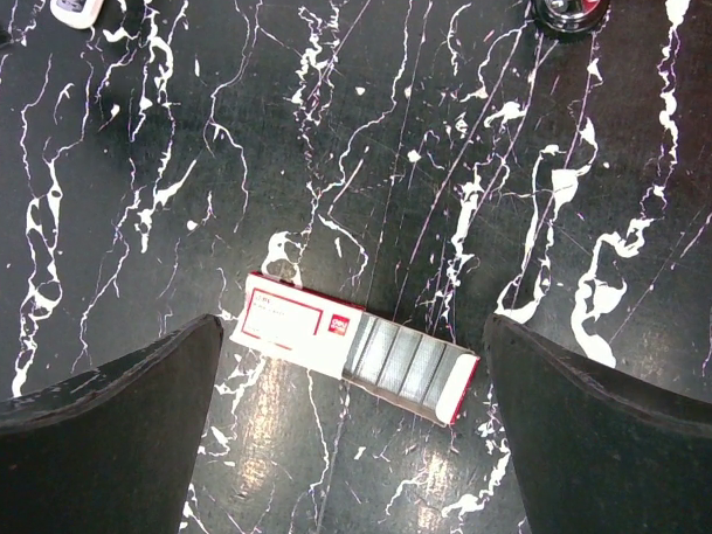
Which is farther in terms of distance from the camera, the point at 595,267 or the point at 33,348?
the point at 33,348

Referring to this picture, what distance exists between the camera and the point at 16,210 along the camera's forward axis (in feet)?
0.970

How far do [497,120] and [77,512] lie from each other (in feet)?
0.787

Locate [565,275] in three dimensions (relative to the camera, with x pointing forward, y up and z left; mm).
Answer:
(235, -4, -108)

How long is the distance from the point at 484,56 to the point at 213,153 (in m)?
0.163

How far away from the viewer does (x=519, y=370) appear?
0.118 meters

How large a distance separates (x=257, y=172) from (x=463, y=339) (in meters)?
0.150

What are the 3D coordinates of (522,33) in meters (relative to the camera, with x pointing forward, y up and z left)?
(0.243, 0.125, -0.089)

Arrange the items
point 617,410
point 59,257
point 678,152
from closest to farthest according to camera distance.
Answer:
point 617,410 < point 678,152 < point 59,257

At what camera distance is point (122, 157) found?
0.283 metres

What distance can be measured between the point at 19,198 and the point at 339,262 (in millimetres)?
217

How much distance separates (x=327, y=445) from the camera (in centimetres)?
25.5

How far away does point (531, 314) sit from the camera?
9.36 inches

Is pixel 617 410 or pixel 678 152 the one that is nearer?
pixel 617 410

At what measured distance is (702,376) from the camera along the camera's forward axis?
0.223 m

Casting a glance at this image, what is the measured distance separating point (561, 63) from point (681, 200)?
0.093 metres

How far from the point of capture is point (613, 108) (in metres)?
0.234

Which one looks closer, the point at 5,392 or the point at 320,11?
the point at 320,11

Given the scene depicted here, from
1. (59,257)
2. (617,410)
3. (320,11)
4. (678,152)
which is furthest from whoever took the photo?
(59,257)

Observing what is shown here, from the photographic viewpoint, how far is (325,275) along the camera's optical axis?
25.8 centimetres

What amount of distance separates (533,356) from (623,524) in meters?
0.040

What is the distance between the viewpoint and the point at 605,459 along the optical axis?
7.8 cm

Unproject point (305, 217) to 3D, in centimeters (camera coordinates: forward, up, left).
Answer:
(26.1, 2.8, 2.9)
